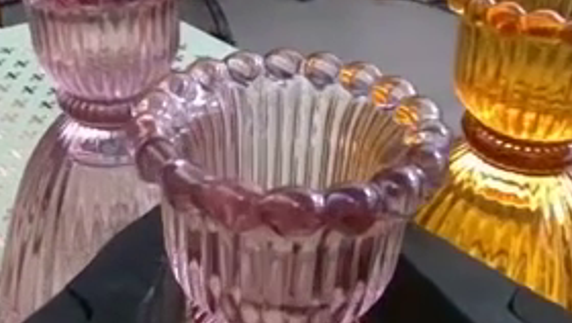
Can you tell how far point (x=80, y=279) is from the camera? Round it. Measured from the camera, point (x=80, y=279) is 3 in away.
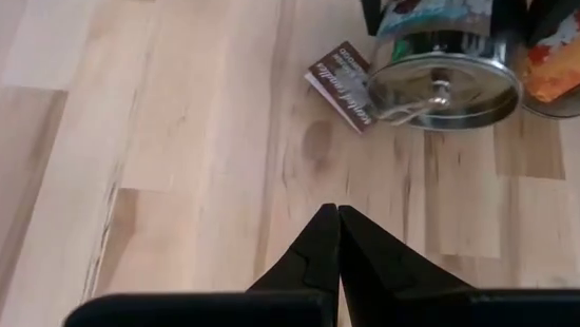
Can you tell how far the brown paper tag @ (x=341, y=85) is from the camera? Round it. Measured from the camera, the brown paper tag @ (x=341, y=85) is 8 in away.
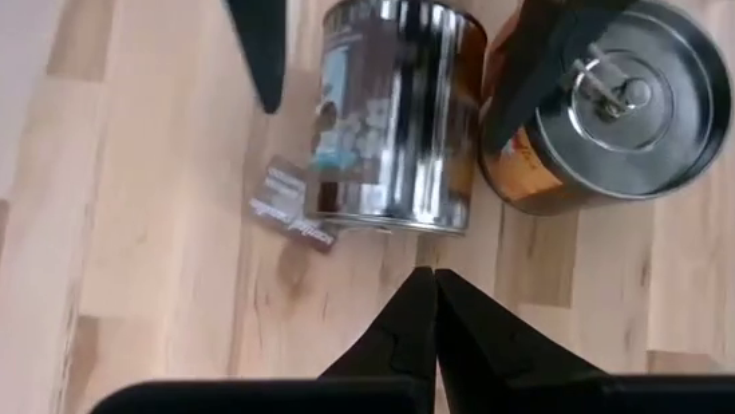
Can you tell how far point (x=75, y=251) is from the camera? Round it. Measured from the camera, point (x=75, y=251) is 10 in away.
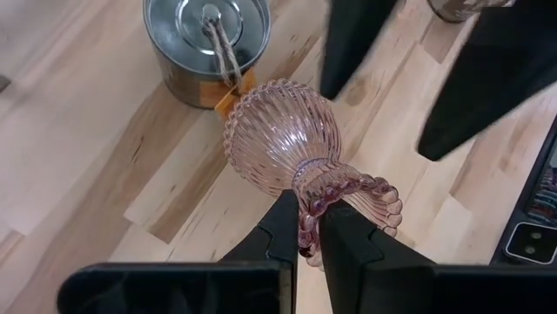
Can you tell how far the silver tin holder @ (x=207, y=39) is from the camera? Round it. Measured from the camera, the silver tin holder @ (x=207, y=39) is 6 in away.
